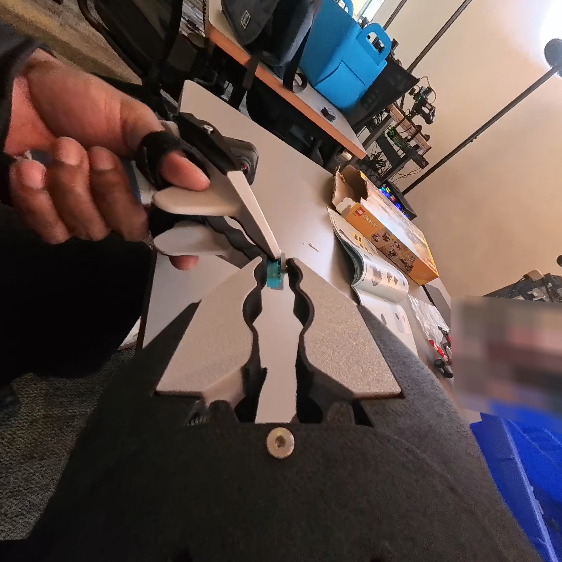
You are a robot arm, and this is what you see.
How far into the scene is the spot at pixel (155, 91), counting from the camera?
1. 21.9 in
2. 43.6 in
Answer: 2
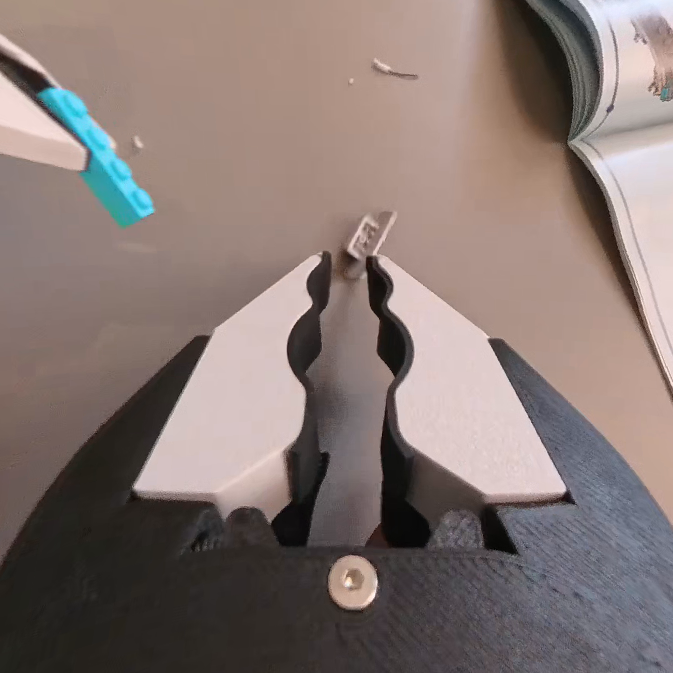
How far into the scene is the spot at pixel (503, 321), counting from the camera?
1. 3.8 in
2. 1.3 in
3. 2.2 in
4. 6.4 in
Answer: 4
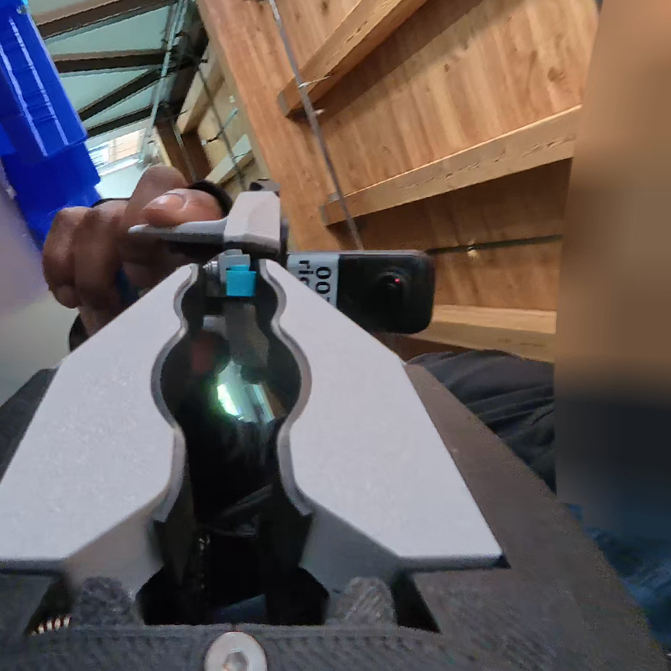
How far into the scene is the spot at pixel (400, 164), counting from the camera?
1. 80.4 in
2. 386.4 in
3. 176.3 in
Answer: 3
